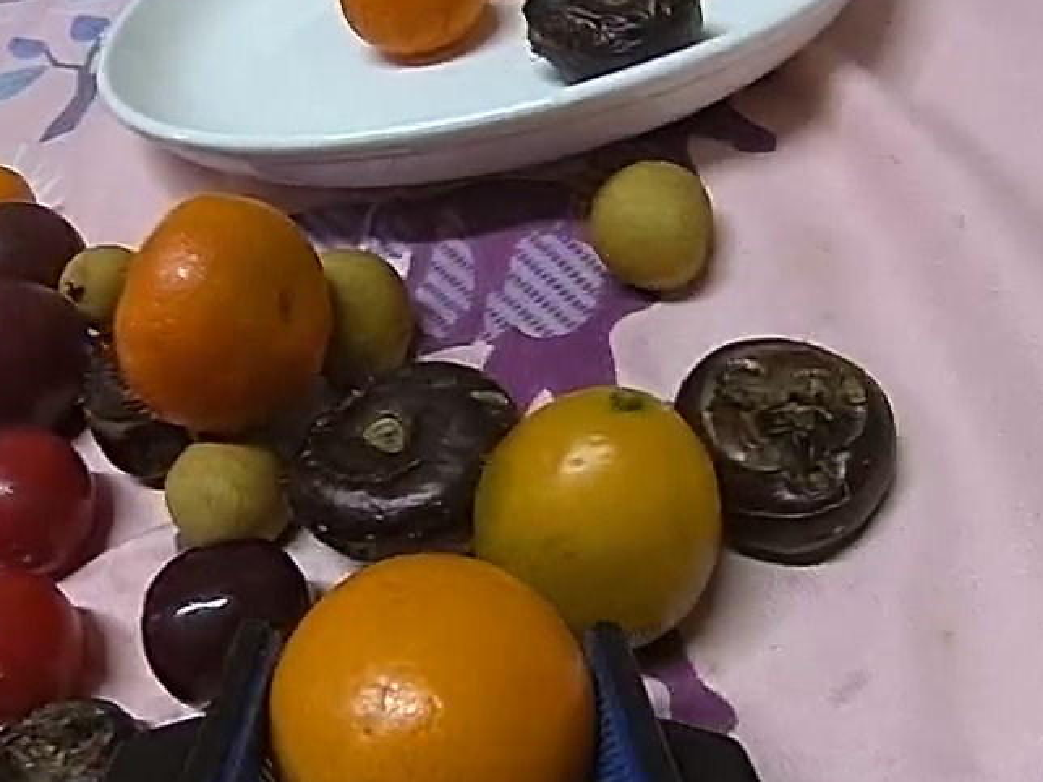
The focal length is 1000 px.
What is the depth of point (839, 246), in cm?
19.5
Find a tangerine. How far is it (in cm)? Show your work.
Pixel: (431, 687)
Edge pixels: (271, 719), (591, 719)
Apparent size = 591 - 271 = 320 px
Actual size ≈ 3.4 cm
Depth = focal length × actual size / apparent size = 1000 × 3.4 / 320 = 10.6 cm
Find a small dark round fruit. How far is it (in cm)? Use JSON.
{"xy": [206, 593], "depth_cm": 15.6}
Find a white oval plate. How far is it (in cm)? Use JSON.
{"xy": [234, 59], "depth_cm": 33.3}
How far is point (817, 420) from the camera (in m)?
0.148
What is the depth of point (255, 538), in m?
0.167
